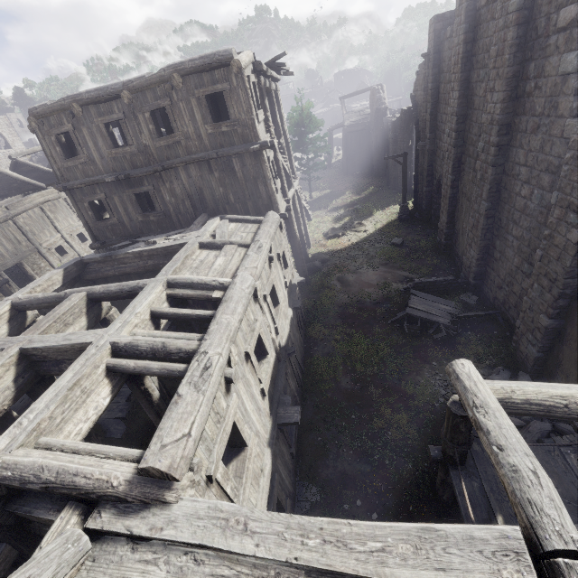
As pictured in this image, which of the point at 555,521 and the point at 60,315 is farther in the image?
the point at 60,315

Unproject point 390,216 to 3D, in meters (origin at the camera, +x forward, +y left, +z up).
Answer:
(23.05, -8.10, 5.80)

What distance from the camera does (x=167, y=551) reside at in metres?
2.96

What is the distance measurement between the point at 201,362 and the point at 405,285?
42.9 feet

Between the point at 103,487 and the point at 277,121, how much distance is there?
51.2 feet

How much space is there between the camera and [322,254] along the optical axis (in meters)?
19.4

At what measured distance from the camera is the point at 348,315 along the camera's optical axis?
46.1 feet

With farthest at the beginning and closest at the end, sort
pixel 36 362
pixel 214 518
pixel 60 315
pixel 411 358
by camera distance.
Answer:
pixel 411 358
pixel 60 315
pixel 36 362
pixel 214 518

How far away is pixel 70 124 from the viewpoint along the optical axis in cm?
1159

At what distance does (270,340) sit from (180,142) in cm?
900

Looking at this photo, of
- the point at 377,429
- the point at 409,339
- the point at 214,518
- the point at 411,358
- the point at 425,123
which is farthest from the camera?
the point at 425,123

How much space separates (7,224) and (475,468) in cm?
2768

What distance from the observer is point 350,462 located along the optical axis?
8.28 meters

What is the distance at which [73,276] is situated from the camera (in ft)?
31.9

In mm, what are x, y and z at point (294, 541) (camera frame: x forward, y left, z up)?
(2768, -56, -2417)

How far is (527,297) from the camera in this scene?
30.1 ft

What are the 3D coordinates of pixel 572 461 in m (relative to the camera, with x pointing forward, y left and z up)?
(5.35, -5.24, -3.20)

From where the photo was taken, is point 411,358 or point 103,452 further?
point 411,358

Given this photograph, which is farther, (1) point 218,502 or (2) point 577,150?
(2) point 577,150

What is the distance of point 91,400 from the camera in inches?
187

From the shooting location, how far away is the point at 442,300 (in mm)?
12977

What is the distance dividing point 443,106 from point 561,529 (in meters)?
19.5

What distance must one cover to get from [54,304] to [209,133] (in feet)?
26.2
